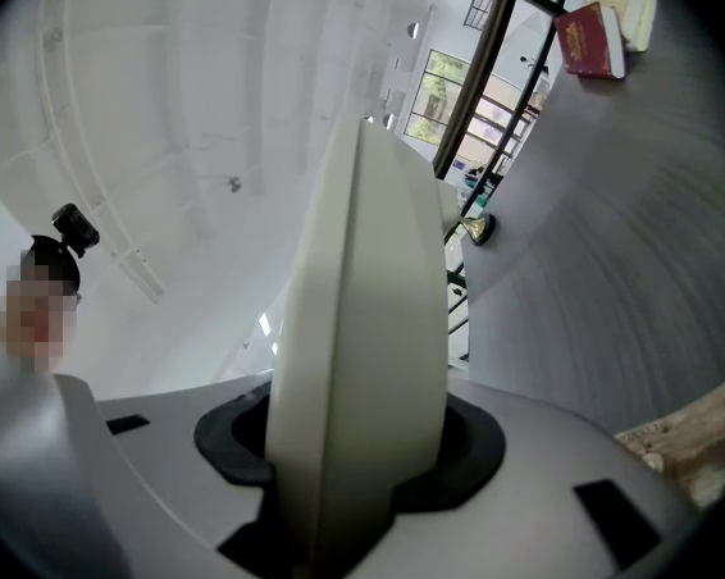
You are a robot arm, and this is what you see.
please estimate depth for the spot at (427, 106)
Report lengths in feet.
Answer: 15.0 feet.
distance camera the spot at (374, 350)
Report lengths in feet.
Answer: 0.2 feet.
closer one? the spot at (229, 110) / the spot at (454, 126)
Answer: The spot at (454, 126).
